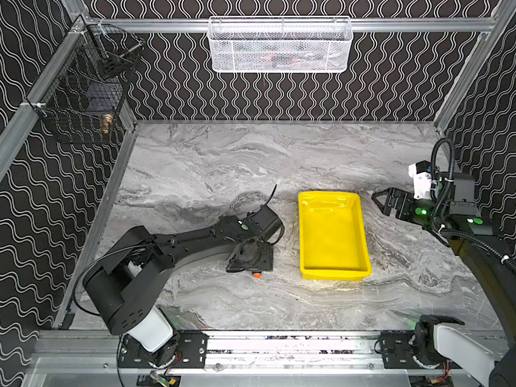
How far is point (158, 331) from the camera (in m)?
0.611
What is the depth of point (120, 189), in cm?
104.6
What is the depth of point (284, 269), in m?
0.881
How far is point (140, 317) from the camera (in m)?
0.470
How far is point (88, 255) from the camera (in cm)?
94.8
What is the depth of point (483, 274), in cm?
52.2
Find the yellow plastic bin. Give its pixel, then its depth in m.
(335, 243), 0.905 m
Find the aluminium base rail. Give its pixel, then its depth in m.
(253, 358), 0.751 m
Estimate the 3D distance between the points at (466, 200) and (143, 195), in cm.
87.5
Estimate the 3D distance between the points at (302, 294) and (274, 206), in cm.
27.5
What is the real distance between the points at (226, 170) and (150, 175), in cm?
25.4
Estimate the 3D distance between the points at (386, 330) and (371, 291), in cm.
9.3
